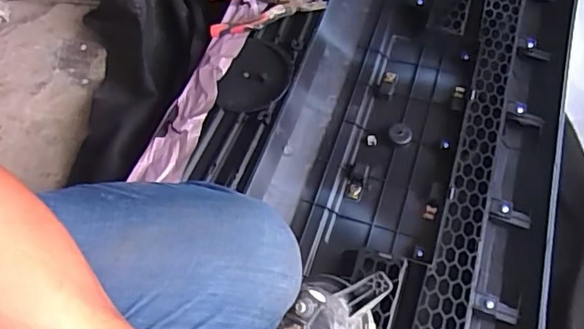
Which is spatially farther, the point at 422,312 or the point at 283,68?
the point at 283,68

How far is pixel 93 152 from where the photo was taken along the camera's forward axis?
2.619 ft

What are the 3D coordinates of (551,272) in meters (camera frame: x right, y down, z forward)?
(0.342, 0.142, 0.731)

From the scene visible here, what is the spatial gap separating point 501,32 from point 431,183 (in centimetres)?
31.2

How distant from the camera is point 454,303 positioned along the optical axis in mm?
691

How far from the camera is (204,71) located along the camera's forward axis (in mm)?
837

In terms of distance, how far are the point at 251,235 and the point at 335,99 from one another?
1.498 ft

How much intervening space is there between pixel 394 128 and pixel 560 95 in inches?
10.86

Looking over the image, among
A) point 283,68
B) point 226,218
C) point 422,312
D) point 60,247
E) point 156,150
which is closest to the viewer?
point 60,247

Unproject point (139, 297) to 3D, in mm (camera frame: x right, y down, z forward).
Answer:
(-119, 104, 427)

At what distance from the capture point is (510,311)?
69.9 centimetres

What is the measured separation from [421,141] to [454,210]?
13.4 centimetres

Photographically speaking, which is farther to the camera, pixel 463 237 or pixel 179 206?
pixel 463 237

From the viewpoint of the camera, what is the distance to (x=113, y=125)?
0.804 metres

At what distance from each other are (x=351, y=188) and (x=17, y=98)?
58.3 cm

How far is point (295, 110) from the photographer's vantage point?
834 millimetres

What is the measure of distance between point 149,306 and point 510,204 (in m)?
0.533

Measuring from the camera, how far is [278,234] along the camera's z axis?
47.9cm

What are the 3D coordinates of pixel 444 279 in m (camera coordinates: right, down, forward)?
(0.195, 0.147, 0.707)

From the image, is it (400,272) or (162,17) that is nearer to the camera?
(400,272)

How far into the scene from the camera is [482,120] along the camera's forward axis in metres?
0.828

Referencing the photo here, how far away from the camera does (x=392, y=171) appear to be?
82.5cm

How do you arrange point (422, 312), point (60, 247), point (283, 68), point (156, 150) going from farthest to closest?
1. point (283, 68)
2. point (156, 150)
3. point (422, 312)
4. point (60, 247)
